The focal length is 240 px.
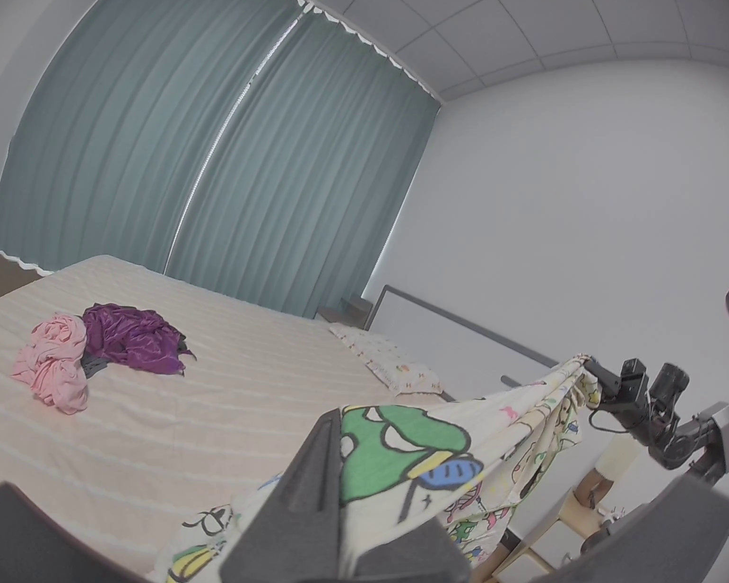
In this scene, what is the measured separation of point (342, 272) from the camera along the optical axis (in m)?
2.175

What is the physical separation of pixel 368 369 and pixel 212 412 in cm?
88.7

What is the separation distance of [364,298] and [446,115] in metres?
2.046

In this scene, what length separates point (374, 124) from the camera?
190.7cm

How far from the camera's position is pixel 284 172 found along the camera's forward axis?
1.669 meters

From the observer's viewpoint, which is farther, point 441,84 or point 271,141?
point 441,84

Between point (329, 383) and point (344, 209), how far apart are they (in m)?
1.506

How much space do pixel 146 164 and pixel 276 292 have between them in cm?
136.9

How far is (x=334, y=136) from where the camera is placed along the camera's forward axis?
1772mm

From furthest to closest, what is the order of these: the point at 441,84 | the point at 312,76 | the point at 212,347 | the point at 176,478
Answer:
1. the point at 441,84
2. the point at 312,76
3. the point at 212,347
4. the point at 176,478

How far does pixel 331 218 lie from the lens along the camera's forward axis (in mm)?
1969

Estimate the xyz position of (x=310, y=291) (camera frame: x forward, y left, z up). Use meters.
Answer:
(2.061, 0.463, 0.002)

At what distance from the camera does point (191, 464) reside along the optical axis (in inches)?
13.32

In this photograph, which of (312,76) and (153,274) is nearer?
(153,274)

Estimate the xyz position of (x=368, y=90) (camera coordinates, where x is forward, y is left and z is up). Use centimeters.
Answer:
(178.9, -7.3, 177.7)

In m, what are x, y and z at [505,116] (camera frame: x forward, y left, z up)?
(1.529, -1.131, 1.355)

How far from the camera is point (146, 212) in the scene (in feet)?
4.065

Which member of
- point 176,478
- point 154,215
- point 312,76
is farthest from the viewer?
point 312,76

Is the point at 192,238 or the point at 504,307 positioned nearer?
the point at 504,307

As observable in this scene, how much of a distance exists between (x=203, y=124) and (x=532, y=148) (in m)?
2.230

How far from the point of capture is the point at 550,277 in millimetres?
1073

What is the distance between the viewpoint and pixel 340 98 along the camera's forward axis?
1696 millimetres

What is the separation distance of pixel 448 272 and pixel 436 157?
1.192 m
